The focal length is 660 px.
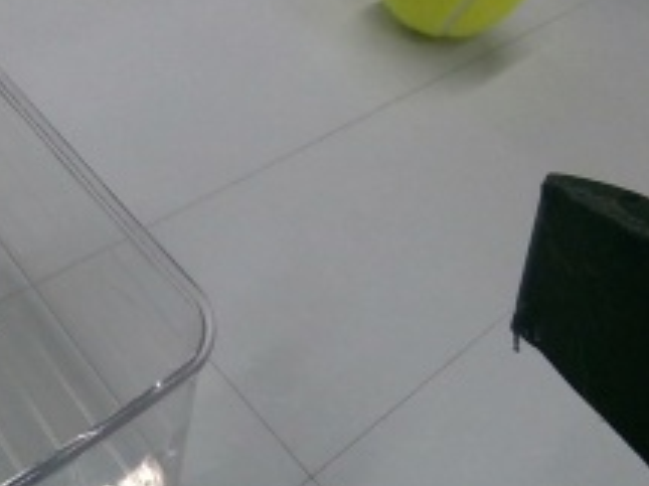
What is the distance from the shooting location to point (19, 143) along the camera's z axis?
216mm

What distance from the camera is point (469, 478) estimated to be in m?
0.17

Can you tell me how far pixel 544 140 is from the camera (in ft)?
0.91

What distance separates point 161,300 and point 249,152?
0.239 feet

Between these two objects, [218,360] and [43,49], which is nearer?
[218,360]

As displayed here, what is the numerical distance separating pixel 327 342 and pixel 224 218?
0.178 feet

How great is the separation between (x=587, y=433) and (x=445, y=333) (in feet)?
0.15

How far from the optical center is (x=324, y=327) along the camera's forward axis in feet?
0.64

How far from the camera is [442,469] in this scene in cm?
17.3

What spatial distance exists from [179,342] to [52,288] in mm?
41

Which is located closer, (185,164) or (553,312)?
(553,312)

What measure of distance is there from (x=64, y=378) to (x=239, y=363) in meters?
0.05

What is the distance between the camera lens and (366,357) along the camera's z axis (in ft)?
0.62

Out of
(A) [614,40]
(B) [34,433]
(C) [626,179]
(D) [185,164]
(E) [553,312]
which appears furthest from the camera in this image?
(A) [614,40]

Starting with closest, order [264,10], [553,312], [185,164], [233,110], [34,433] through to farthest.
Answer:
[553,312] → [34,433] → [185,164] → [233,110] → [264,10]

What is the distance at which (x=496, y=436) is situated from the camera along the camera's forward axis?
0.18 m

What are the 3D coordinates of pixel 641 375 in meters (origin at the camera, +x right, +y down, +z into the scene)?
(0.038, 0.016, 0.086)

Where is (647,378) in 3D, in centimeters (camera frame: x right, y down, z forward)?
(3.8, 1.6, 8.5)

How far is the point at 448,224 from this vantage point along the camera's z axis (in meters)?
0.23

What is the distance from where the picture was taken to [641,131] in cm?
29.6

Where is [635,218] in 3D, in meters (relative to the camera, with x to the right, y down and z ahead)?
(0.038, -0.003, 0.088)

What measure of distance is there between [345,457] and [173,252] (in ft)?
0.26

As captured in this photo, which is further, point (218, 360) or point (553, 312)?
point (218, 360)
